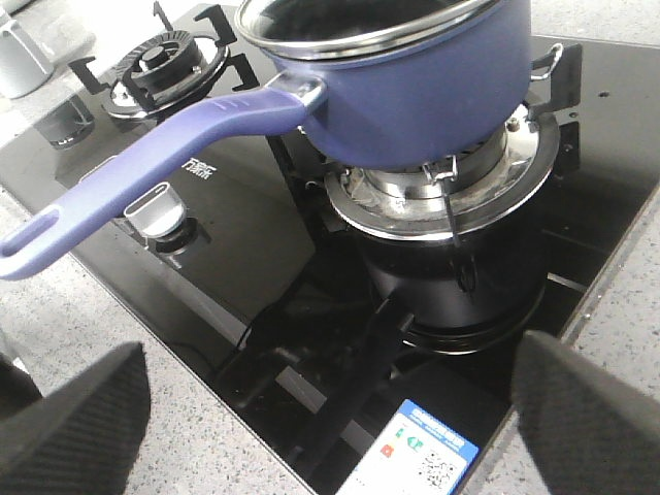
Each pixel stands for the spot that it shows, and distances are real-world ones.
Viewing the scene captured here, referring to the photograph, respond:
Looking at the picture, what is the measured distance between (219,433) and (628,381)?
0.744ft

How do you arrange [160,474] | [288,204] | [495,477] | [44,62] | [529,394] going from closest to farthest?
[529,394]
[495,477]
[160,474]
[288,204]
[44,62]

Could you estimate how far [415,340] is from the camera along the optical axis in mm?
302

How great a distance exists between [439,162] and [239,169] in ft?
0.767

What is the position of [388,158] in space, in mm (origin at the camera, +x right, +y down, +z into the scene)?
(32, -46, 299)

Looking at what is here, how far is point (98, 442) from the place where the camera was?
0.298ft

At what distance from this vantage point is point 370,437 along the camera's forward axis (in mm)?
272

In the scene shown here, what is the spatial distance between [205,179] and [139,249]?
9.0cm

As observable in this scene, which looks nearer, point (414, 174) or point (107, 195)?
point (107, 195)

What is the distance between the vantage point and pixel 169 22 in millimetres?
820

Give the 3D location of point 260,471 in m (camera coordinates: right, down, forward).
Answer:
(-0.041, 0.130, 0.281)

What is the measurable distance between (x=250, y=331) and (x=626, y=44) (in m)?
0.377

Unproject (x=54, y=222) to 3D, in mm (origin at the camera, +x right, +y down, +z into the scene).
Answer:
(-119, -6, 217)

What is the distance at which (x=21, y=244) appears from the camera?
21.2cm

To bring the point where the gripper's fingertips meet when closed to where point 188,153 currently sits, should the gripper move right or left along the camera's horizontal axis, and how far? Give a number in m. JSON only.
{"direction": "left", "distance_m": 0.070}

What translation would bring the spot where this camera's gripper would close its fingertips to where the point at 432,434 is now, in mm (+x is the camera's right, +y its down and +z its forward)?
(50, 70, 145)

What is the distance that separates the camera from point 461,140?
0.290 m

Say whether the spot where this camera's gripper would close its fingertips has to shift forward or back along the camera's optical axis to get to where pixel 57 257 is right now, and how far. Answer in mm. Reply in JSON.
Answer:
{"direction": "forward", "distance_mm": 95}

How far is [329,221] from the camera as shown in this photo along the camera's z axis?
39.5 centimetres

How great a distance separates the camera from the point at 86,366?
381mm

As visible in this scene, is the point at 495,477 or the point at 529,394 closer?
the point at 529,394

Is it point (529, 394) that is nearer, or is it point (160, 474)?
point (529, 394)

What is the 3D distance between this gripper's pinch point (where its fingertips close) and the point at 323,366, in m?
0.200

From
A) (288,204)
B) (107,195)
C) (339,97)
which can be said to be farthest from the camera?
(288,204)

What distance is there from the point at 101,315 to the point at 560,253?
1.133 feet

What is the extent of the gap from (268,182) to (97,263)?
17.0cm

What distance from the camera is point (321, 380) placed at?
0.305 metres
